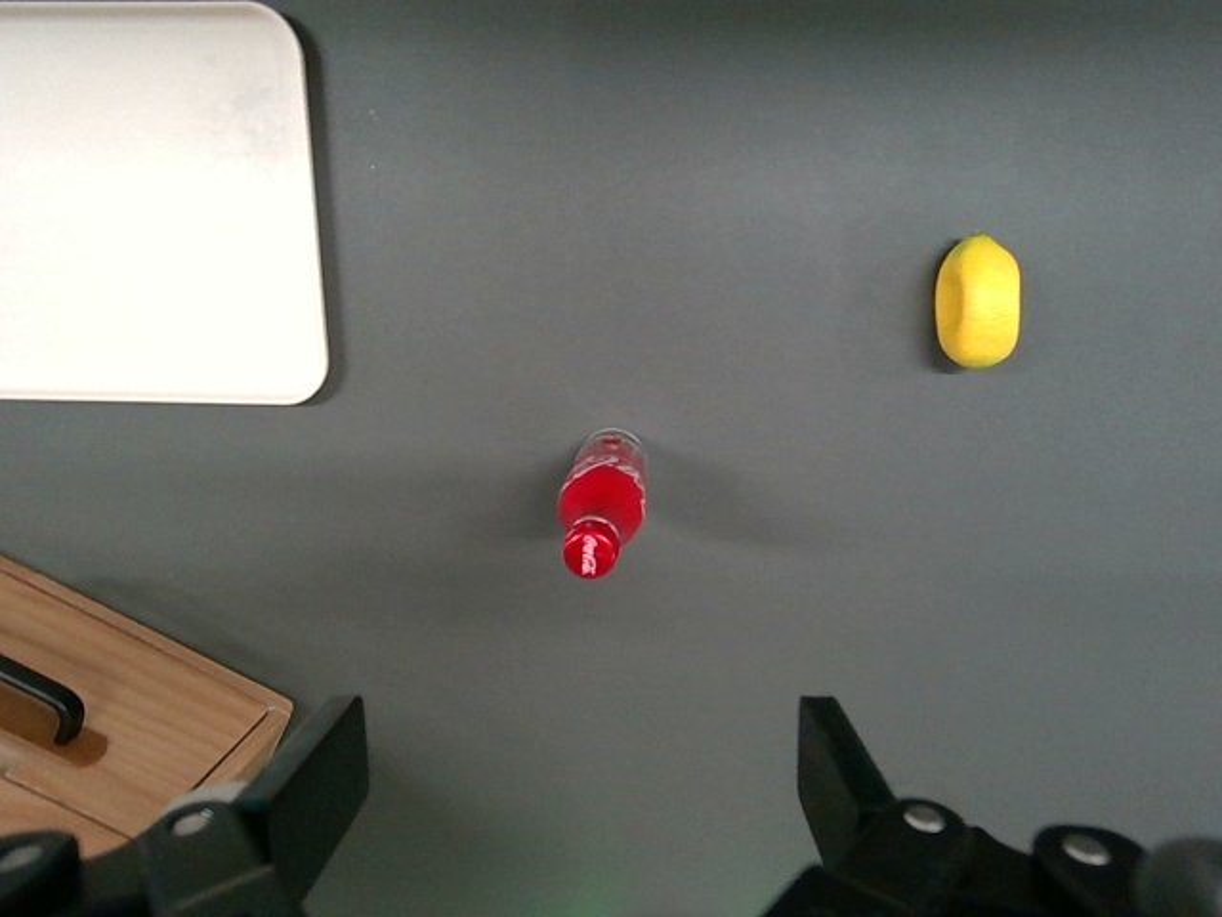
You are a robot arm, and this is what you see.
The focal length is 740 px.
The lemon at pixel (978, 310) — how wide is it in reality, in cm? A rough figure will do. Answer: 5 centimetres
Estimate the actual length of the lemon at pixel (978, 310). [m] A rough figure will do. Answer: 0.09 metres
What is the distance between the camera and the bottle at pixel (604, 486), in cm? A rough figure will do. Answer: 43 centimetres
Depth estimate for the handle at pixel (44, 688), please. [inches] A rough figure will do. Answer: 19 inches
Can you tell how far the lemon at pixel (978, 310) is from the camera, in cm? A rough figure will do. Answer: 47 centimetres
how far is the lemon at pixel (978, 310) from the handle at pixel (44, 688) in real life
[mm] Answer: 654 millimetres
